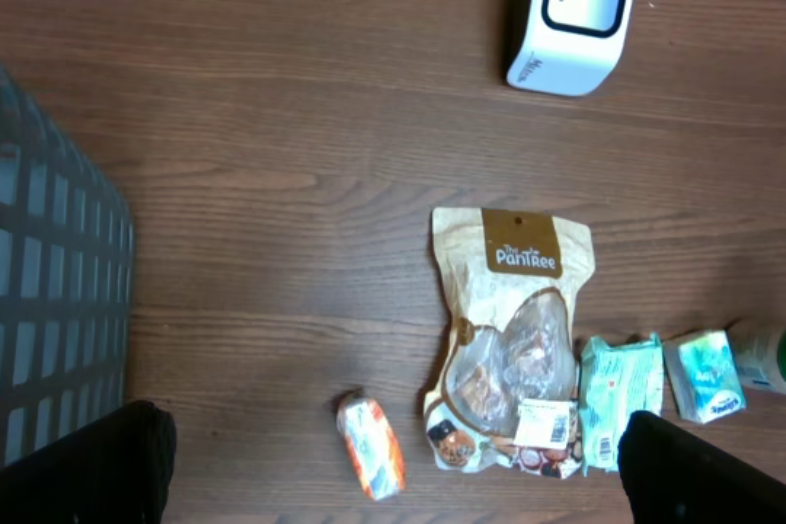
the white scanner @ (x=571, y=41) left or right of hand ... right
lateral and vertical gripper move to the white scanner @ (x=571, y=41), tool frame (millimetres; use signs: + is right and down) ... 150, -66
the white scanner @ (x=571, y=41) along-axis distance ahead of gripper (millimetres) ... 368
